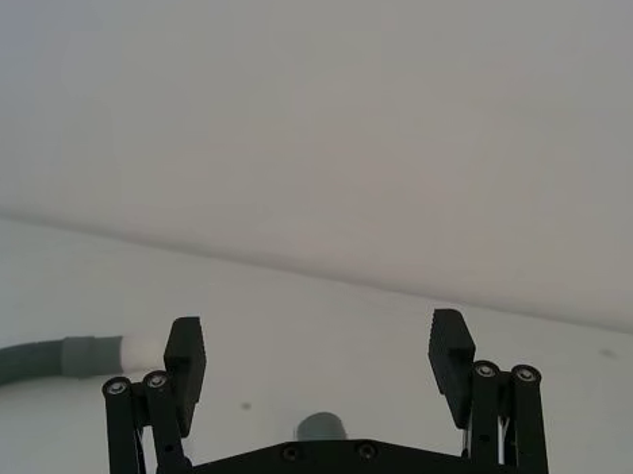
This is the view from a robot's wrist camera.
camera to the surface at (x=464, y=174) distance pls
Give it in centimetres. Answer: 39.2 cm
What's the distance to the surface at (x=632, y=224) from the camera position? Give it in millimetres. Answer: 378 mm
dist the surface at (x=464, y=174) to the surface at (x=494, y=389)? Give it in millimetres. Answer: 269 mm
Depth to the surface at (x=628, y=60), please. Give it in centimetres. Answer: 33.5 cm
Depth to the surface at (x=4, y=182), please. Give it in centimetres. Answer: 51.2 cm
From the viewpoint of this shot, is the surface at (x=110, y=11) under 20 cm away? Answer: no
